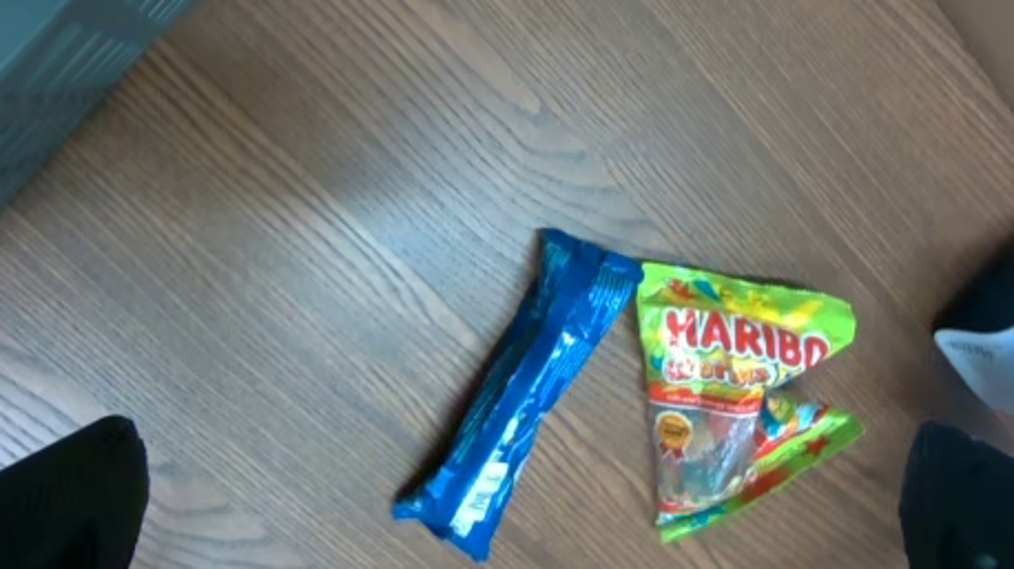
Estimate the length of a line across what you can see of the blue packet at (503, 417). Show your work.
Physical size ≈ 18.5 cm
Edge pixels: (438, 537), (597, 246)
Size in pixels = sqrt((597 - 438)^2 + (537 - 246)^2) = 332 px
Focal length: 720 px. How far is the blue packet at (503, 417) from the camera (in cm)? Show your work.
Distance = focal length * physical size / size in pixels = 720 * 18.5 / 332 = 40.1 cm
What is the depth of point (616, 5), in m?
0.430
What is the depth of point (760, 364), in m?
0.401
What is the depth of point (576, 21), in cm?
42.5
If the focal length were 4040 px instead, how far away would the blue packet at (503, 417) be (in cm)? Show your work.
Distance = focal length * physical size / size in pixels = 4040 * 18.5 / 332 = 225.1 cm
